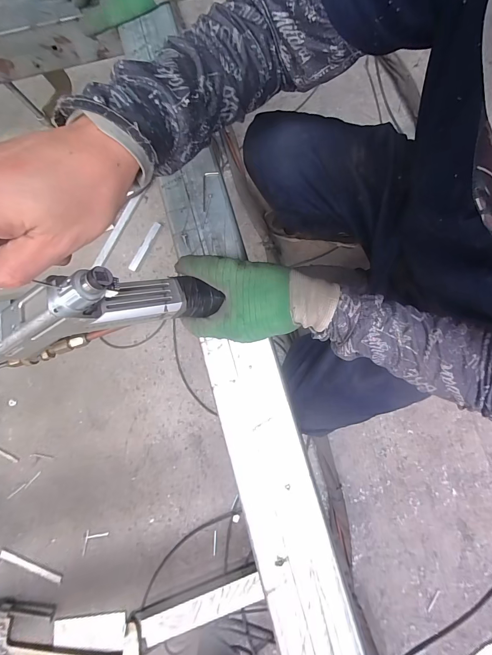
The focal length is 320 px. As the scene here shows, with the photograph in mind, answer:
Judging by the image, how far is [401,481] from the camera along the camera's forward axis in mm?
814

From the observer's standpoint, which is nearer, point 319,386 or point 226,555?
point 319,386

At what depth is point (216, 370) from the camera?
1.279 feet

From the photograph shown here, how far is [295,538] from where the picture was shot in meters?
0.38

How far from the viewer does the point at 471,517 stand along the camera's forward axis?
80.7 cm

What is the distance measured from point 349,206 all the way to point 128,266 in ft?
2.06

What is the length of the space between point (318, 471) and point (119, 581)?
513 millimetres

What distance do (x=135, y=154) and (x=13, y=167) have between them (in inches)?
2.46

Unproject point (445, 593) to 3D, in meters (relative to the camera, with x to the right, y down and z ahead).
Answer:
(0.471, 0.584, 0.816)

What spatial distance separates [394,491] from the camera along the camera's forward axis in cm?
81.9

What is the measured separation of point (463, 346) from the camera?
11.76 inches

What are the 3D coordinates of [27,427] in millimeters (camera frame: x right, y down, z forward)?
(-525, 215, 913)

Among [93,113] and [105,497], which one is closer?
[93,113]

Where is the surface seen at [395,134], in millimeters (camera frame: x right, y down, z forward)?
(218, -284, 387)

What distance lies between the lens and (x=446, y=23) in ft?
0.55

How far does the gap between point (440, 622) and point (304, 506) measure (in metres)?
0.74

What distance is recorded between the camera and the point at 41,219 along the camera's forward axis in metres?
0.18

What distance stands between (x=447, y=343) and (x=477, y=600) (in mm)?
845

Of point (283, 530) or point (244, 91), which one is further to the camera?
point (283, 530)

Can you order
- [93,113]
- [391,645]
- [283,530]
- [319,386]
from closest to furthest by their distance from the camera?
[93,113] < [283,530] < [319,386] < [391,645]

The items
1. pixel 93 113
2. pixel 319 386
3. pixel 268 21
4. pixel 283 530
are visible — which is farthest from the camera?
pixel 319 386

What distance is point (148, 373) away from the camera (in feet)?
2.86

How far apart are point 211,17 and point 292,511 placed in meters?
0.48
